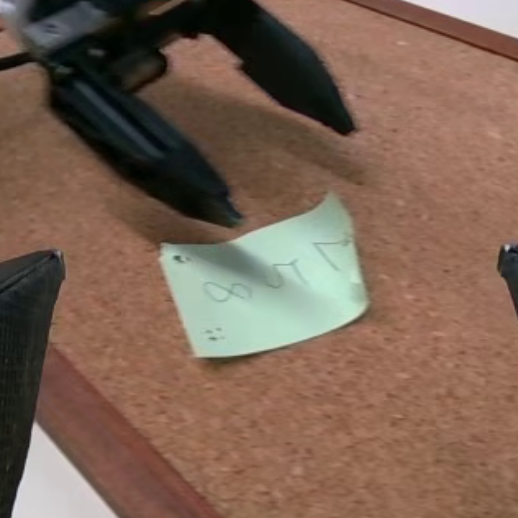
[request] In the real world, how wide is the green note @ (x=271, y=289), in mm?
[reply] 67 millimetres.
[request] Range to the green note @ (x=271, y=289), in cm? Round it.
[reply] 22 centimetres.
